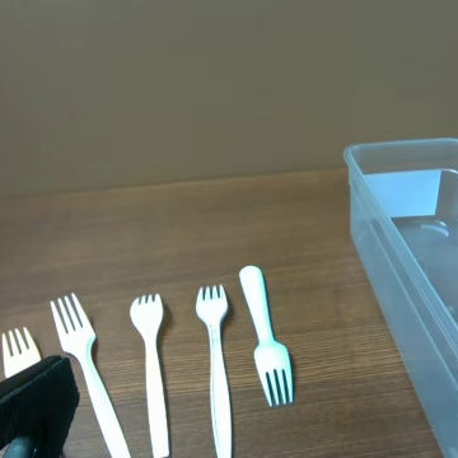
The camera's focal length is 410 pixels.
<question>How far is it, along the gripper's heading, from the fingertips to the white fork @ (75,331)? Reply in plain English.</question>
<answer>Along the gripper's pointing direction, the white fork @ (75,331) lies ahead of the fingertips by 0.210 metres.</answer>
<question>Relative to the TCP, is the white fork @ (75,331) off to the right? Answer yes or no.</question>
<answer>No</answer>
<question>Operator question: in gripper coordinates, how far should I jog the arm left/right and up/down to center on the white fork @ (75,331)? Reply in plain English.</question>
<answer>To line the gripper up with the white fork @ (75,331) in its own frame, it should move 0.171 metres to the left and 0.163 metres down.</answer>
